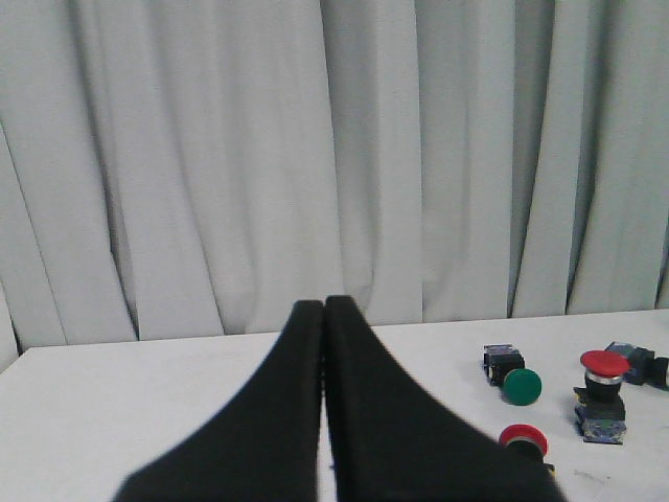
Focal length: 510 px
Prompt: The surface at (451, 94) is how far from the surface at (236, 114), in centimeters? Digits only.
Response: 26.5

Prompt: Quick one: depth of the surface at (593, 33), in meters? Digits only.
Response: 0.629

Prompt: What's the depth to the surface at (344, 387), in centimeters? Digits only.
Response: 8.5

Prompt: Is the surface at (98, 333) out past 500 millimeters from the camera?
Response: Yep

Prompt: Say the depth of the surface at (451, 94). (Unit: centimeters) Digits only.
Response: 62.5

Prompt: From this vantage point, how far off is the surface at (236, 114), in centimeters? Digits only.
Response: 63.9

